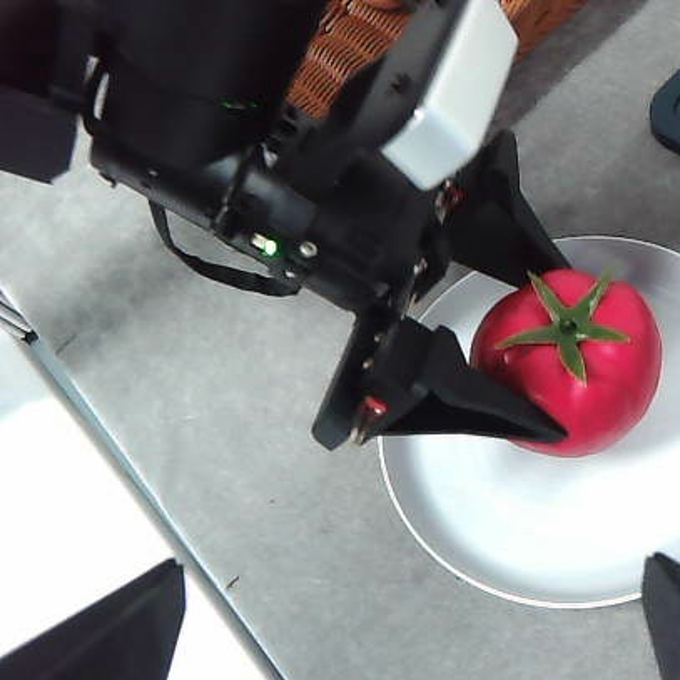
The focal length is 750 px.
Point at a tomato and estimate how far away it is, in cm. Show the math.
Pixel: (573, 341)
Endpoints: (531, 284), (618, 438)
Apparent span = sqrt((618 - 531)^2 + (438 - 284)^2) = 177 px
Physical span ≈ 7.3 cm
Distance = focal length * physical span / apparent span = 750 * 7.3 / 177 = 30.9 cm
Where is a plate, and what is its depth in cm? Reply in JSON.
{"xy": [543, 530], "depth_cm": 34.7}
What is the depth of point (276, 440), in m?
0.422
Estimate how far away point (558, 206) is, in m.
0.418
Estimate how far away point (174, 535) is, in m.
0.427
